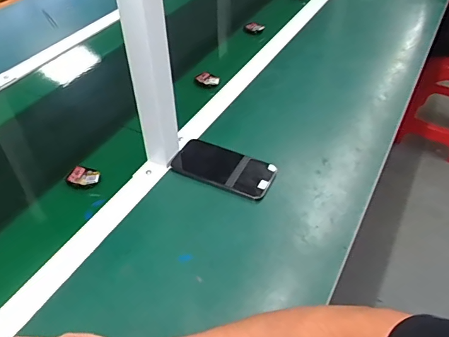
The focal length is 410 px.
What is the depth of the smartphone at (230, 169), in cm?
65.8
